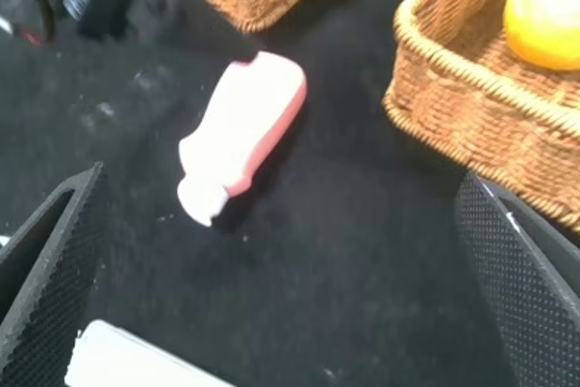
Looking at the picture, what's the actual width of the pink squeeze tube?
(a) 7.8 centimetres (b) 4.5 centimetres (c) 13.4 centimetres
b

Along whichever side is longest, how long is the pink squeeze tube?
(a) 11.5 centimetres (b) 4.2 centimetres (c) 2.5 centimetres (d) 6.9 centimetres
a

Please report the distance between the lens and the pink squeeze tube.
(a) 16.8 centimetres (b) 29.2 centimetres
b

